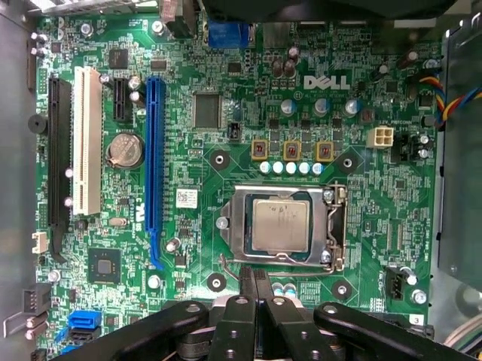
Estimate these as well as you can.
(1) Is the breadth of the cpu smaller than 2 centimeters?
a: Yes
b: No
Solution: b
(2) Work out how far the green motherboard is from the camera's viewpoint.
a: 39.1 centimeters
b: 18.1 centimeters
Solution: b
